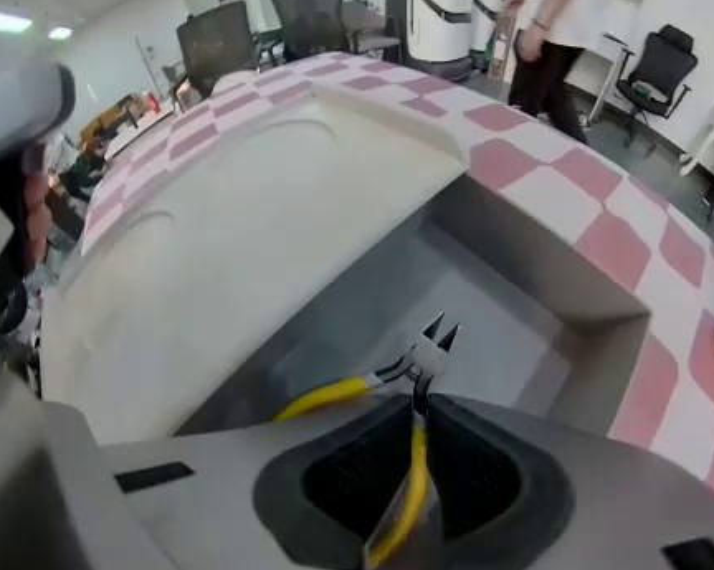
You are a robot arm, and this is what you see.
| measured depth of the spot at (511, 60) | 1684 mm. |
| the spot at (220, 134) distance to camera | 355 mm. |
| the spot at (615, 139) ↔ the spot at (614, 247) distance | 2588 mm. |
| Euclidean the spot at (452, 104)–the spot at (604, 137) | 2369 mm. |
